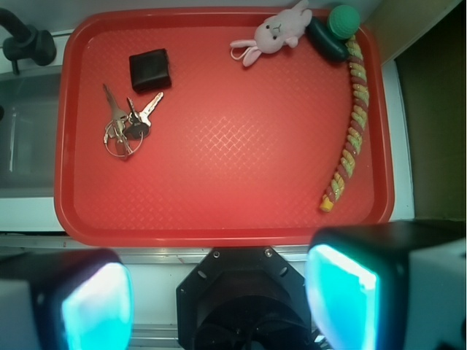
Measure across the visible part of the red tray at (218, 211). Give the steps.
Real span ≈ 41.1 cm
Opposite edges: (57, 129), (386, 125)
Span in pixels = √((386 - 57)² + (129 - 125)²) = 329 px
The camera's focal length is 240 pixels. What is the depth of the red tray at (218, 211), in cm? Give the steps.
Depth = focal length · real span / span in pixels = 240 · 41.1 / 329 = 30.0 cm
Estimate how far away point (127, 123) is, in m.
0.299
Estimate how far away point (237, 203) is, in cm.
29.4
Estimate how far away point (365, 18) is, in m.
0.309
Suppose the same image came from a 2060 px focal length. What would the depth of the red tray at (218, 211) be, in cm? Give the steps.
Depth = focal length · real span / span in pixels = 2060 · 41.1 / 329 = 257.3 cm
